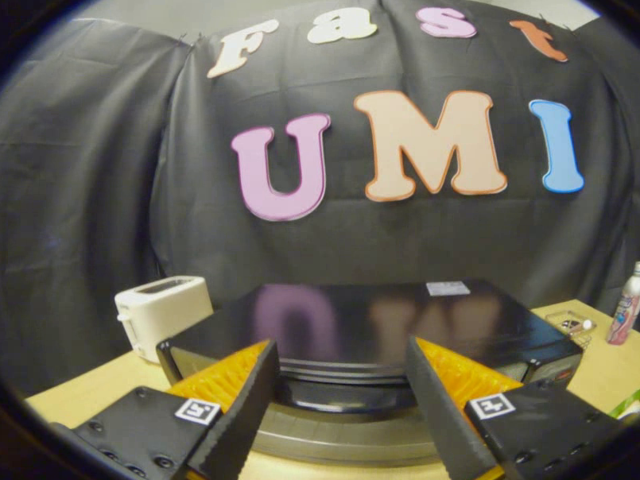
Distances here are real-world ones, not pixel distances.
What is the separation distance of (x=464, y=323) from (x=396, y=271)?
1.431 ft

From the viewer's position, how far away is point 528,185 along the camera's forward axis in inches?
19.24

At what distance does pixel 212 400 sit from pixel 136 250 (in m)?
0.88

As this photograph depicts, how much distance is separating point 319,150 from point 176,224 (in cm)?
54.2

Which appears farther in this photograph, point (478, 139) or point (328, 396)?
point (478, 139)

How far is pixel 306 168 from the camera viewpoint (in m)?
0.65

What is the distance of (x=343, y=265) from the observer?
656 mm

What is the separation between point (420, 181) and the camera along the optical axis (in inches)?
22.36

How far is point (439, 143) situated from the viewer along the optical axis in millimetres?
535

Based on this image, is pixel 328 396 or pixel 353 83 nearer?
pixel 328 396

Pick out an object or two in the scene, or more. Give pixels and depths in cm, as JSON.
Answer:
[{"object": "dark curved bar", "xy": [339, 397], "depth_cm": 13.0}]

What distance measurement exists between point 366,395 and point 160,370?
1.506ft

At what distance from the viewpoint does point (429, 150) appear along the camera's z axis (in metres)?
0.55

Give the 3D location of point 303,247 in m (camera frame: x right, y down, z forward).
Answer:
(-0.044, 0.023, 0.683)

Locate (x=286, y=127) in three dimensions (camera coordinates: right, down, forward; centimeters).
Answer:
(-9.9, -35.5, 65.6)

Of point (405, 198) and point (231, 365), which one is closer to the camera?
point (231, 365)

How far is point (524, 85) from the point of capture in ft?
1.42

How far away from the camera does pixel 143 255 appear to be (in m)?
0.76
